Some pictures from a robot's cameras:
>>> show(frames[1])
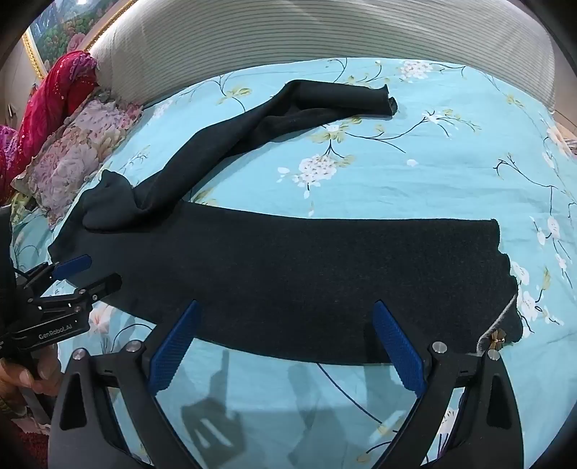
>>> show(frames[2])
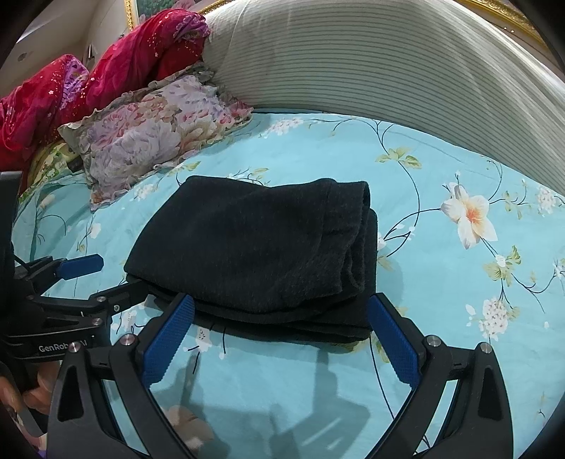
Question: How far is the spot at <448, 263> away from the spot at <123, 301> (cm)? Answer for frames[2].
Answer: 31.7 cm

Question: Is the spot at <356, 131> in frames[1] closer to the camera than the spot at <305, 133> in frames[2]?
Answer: Yes

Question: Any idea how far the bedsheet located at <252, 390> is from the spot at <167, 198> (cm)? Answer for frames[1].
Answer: 21.1 cm

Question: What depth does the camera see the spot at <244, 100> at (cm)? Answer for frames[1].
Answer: 29.2 cm

